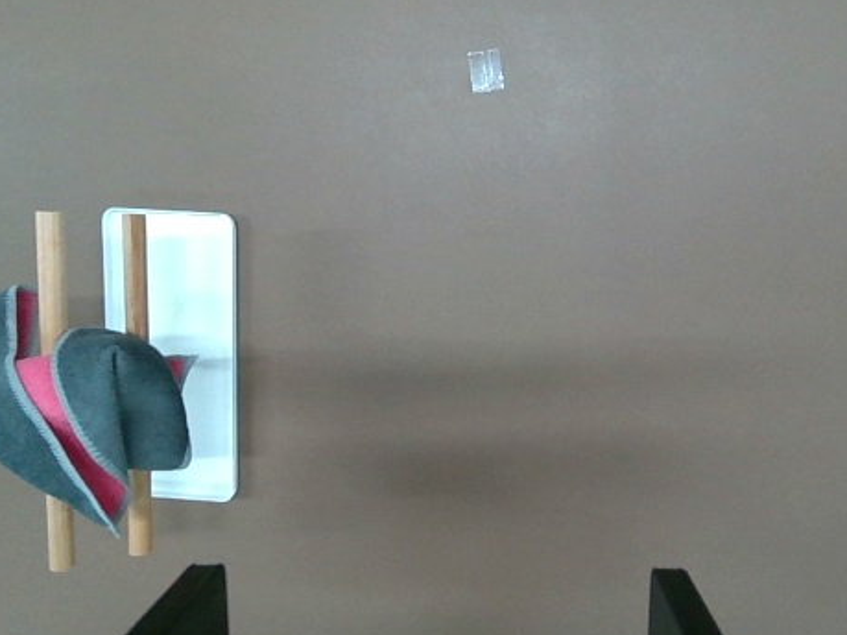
How far forward is the cloth near (89, 412), measured from the fingertips along where the gripper points?
Approx. 0.268 m.

Estimate the left/right move needed to align the gripper with the cloth near (89, 412).
Left by 0.233 m.

